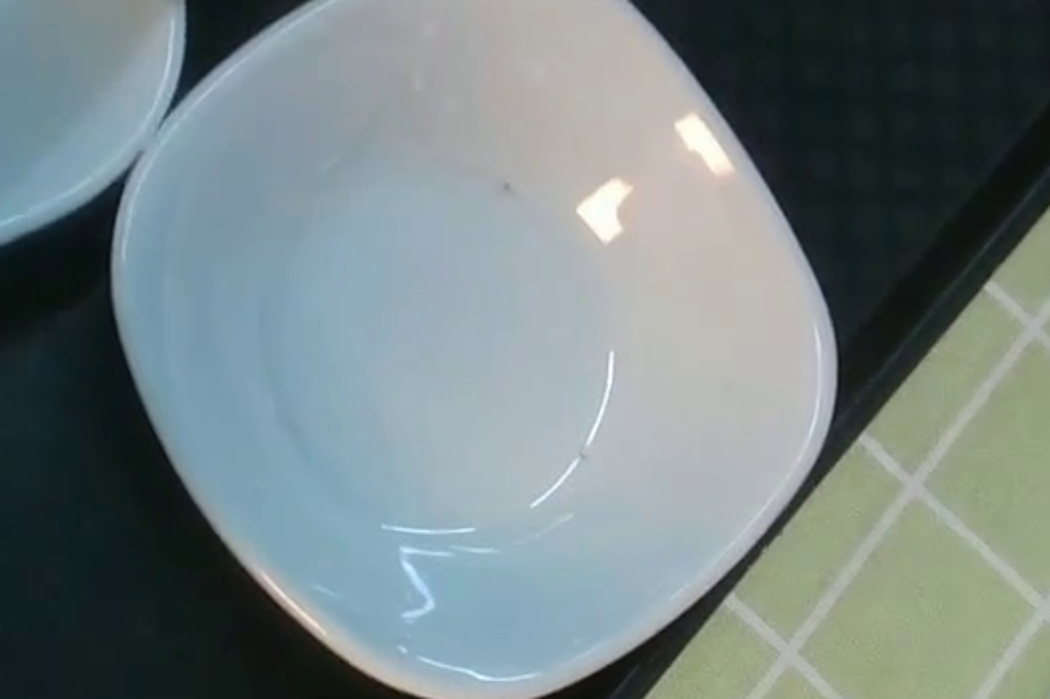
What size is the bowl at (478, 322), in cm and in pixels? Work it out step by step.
Physical size ≈ 12.8 cm
Opposite edges: (263, 35), (677, 615)
Size in the image = √((677 − 263)² + (615 − 35)²) = 713 px
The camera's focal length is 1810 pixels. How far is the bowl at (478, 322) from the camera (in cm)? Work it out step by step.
Distance from the camera = focal length × physical size ÷ size in the image = 1810 × 12.8 ÷ 713 = 32.5 cm
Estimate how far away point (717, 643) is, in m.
0.362
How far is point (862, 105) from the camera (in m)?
0.384
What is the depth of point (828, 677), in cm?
36.9
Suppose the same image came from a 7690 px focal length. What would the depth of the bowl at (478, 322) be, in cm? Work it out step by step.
Distance from the camera = focal length × physical size ÷ size in the image = 7690 × 12.8 ÷ 713 = 138.1 cm
